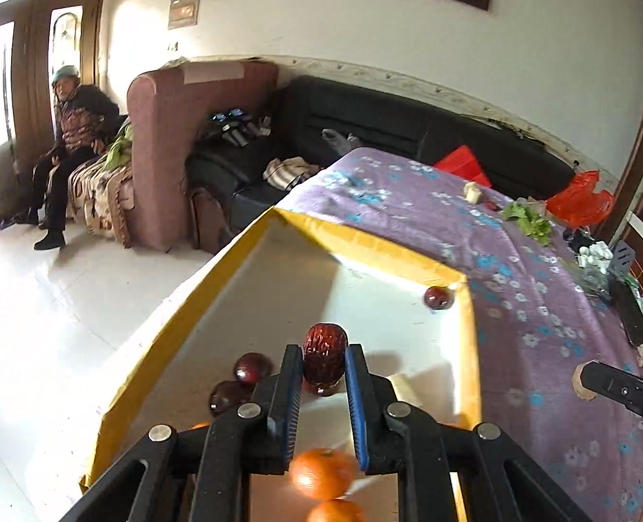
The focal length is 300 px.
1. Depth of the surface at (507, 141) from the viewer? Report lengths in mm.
1214 mm
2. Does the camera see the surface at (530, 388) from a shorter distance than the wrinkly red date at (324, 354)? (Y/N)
N
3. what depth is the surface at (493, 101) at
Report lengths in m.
1.275 m
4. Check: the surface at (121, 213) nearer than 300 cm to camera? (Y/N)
Y
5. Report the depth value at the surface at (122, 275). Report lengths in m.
1.207 m
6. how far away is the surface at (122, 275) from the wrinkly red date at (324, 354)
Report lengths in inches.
57.5 in
